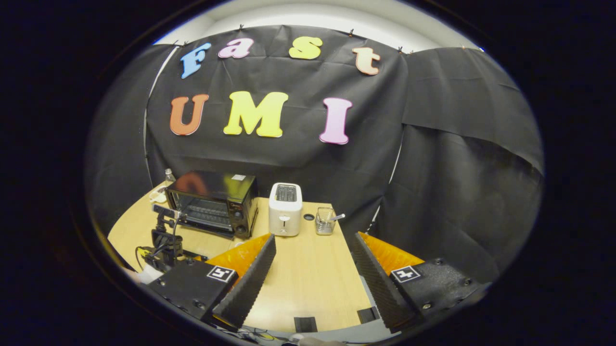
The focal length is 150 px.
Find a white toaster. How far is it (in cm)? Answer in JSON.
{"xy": [285, 195], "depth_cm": 58.9}
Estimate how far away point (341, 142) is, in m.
0.85
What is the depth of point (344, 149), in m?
0.87
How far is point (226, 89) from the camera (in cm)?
69.6
